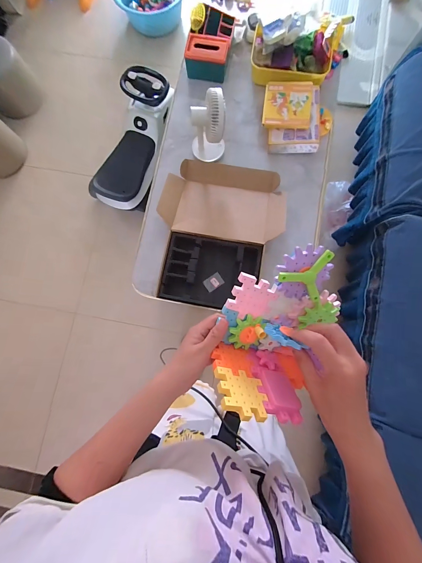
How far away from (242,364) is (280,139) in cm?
99.5

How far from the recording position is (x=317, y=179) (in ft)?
3.337

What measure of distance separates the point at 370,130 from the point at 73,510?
66.14 inches

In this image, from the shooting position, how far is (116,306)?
1.317 m

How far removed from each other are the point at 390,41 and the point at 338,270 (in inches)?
59.20

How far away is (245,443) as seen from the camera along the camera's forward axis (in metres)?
0.409

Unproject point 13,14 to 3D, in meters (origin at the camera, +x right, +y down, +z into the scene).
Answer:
(-1.299, -1.762, 1.644)

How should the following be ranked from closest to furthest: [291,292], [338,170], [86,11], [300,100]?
[291,292] → [300,100] → [338,170] → [86,11]

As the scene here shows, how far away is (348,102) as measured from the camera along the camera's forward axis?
1.389 meters

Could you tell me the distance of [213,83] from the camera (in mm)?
1098

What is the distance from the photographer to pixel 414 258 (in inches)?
37.66

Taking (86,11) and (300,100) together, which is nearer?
(300,100)

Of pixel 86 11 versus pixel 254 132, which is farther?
pixel 86 11

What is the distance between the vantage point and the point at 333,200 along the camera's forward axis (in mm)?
1384

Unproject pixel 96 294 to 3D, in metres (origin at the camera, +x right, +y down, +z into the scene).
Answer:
(-0.629, 0.069, 1.365)

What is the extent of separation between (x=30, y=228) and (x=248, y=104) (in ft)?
4.495

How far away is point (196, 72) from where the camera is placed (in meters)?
1.087

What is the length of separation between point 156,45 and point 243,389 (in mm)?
2242

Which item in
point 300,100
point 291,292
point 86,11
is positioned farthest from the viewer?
point 86,11

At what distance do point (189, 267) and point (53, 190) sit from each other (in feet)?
3.673

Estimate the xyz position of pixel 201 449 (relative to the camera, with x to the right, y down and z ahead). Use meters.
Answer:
(-0.013, 0.236, 0.352)

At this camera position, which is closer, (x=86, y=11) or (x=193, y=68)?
(x=193, y=68)

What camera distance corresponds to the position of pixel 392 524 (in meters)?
0.249
